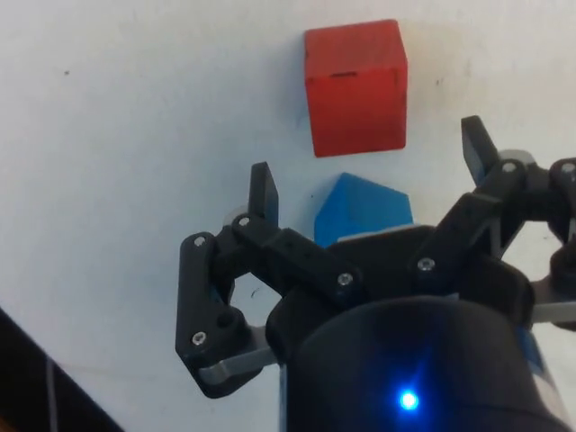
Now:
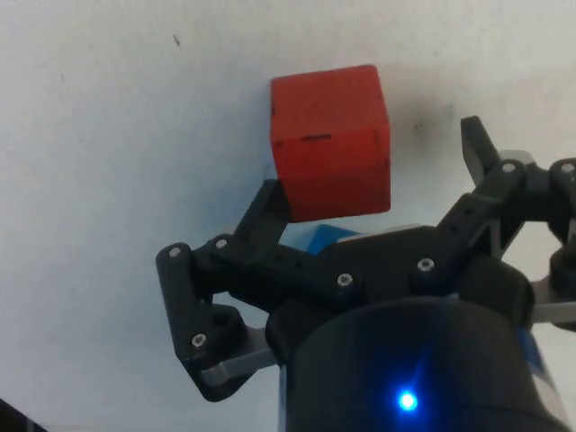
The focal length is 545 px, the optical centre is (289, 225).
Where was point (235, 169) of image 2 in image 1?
[272, 113]
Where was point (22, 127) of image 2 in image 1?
[90, 59]
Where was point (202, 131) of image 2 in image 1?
[248, 75]
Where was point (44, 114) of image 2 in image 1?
[111, 48]
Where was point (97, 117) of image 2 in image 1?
[157, 54]
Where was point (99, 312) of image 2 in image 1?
[132, 248]
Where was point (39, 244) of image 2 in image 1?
[87, 174]
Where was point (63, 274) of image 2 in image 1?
[105, 207]
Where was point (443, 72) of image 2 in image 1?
[464, 33]
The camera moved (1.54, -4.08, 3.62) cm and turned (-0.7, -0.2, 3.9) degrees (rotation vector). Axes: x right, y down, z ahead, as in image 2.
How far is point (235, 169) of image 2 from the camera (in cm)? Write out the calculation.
Same point in image 1: (272, 113)
Lens distortion: small
Corrected for the turn = (272, 113) rotated by (0.7, 0.2, -3.9) degrees = (266, 107)
Shift in y = 107 - 169 = -62 px
Pixels from centre = 107 - 225 = -118 px
Depth = (focal length · move down - pixels from centre · move ahead) / shift = (545 · (-4.08) - (-118) · 3.62) / (-62) = (-2223.6 - (-427.16)) / (-62) = -1796.44 / (-62) = 29.0 cm
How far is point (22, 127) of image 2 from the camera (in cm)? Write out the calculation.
Same point in image 1: (90, 59)
Lens distortion: small
Corrected for the turn = (90, 59) rotated by (0.7, 0.2, -3.9) degrees = (80, 66)
Shift in y = 66 - 127 = -61 px
Pixels from centre = 66 - 225 = -159 px
Depth = (focal length · move down - pixels from centre · move ahead) / shift = (545 · (-4.08) - (-159) · 3.62) / (-61) = (-2223.6 - (-575.58)) / (-61) = -1648.02 / (-61) = 27.0 cm
